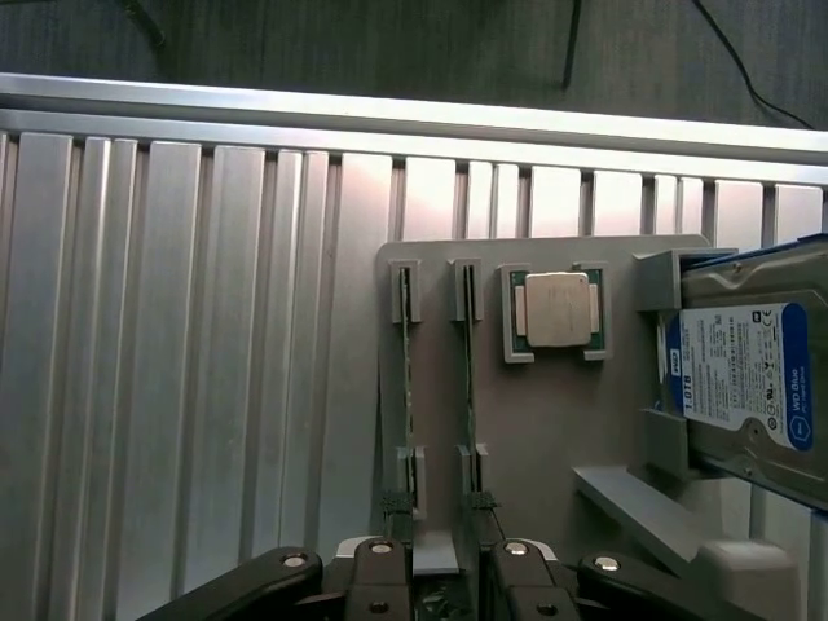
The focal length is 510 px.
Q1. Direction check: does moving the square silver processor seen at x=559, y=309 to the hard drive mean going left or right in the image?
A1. right

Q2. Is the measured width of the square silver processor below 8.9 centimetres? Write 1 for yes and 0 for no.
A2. 1

